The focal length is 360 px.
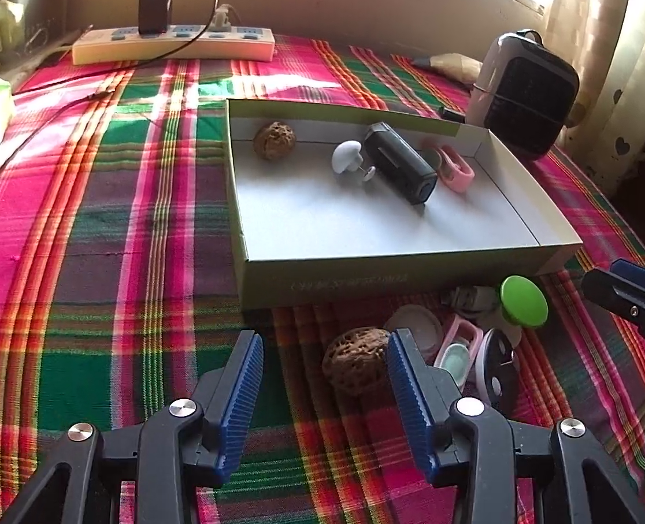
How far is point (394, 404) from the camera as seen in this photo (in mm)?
149

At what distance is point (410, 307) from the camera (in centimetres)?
16.5

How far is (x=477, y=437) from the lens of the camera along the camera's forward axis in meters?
0.067

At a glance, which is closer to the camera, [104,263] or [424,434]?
[424,434]

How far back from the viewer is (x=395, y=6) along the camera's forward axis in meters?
0.504

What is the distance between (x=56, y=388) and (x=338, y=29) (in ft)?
2.077

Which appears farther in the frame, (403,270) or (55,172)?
(55,172)

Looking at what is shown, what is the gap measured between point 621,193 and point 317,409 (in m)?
1.111

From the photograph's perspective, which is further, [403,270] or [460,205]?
[460,205]

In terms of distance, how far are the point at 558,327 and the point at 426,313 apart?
0.121 m

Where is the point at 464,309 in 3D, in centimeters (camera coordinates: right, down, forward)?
(7.8, 2.7, 18.4)

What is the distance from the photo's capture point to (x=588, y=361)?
18.9cm

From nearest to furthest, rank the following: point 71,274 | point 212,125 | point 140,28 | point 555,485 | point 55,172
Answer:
point 555,485, point 71,274, point 55,172, point 212,125, point 140,28

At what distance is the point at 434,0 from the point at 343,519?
28.31 inches

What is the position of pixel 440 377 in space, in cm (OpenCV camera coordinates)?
(3.3, 3.2, 9.1)

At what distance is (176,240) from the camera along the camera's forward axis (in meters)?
0.179

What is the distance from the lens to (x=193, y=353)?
14.4 cm

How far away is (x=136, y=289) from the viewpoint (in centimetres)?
15.5

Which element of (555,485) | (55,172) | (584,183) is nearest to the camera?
(555,485)

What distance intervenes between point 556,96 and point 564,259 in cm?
19.9

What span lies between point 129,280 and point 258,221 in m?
0.079

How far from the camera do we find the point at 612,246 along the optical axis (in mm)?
300

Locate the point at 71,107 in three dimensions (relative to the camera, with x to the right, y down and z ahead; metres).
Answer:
(-0.226, -0.136, 0.239)
